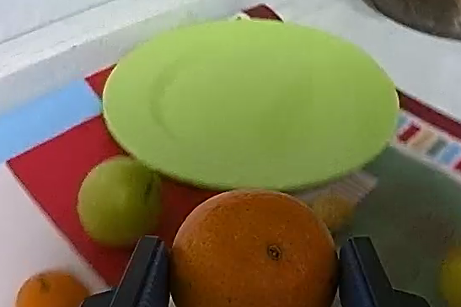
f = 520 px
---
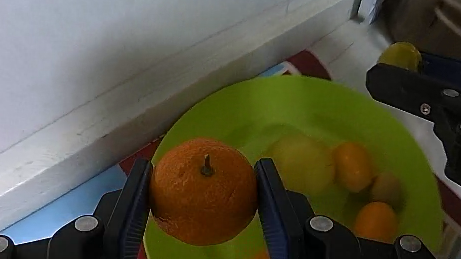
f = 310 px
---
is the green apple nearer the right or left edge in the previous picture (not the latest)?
left
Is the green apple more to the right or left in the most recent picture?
right
